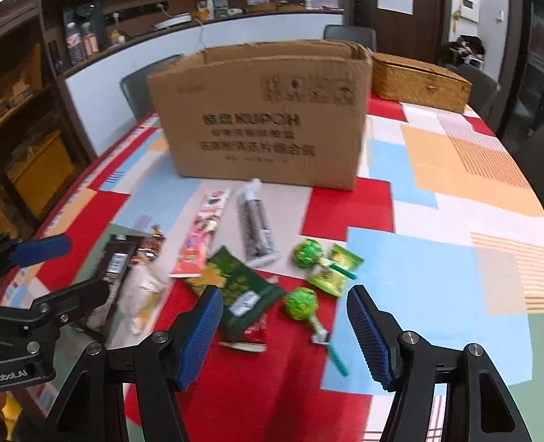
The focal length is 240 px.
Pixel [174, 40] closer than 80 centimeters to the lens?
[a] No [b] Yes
[a] No
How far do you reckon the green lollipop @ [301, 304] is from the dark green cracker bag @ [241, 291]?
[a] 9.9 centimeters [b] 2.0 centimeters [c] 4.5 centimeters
[c] 4.5 centimeters
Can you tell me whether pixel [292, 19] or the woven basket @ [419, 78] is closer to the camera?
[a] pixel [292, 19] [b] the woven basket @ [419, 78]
[b] the woven basket @ [419, 78]
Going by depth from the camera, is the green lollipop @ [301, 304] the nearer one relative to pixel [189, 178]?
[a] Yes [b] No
[a] Yes
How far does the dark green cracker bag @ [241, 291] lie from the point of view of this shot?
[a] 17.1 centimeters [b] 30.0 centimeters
[a] 17.1 centimeters
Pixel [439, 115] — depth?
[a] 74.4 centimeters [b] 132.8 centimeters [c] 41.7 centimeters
[c] 41.7 centimeters
